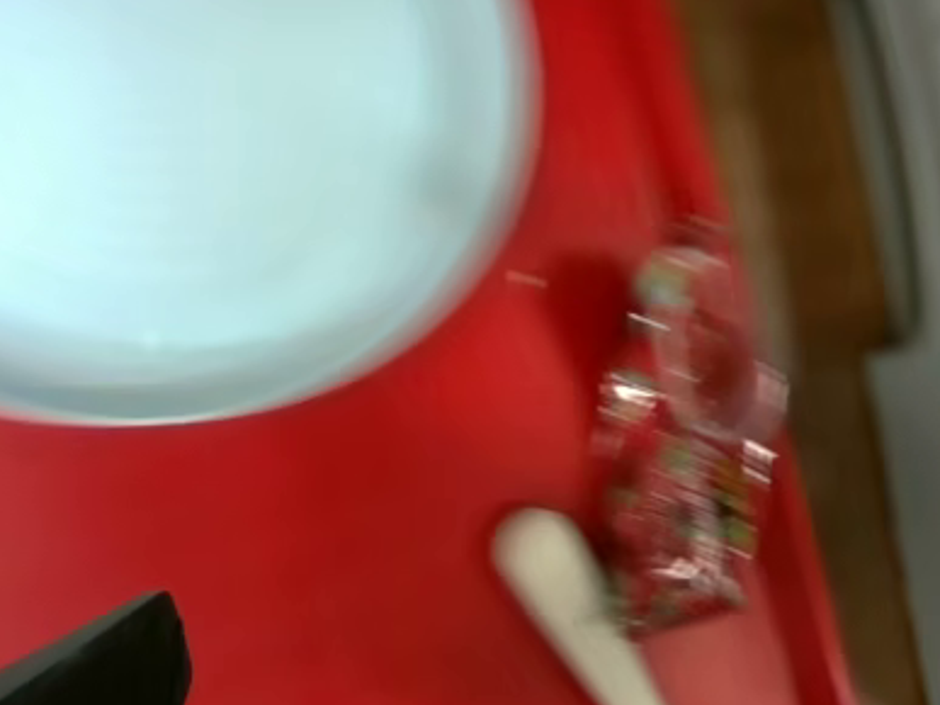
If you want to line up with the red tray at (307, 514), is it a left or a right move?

left

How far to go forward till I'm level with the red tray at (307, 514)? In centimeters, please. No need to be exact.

10

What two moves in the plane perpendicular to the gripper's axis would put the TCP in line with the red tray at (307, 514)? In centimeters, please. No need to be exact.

left: 7, down: 6

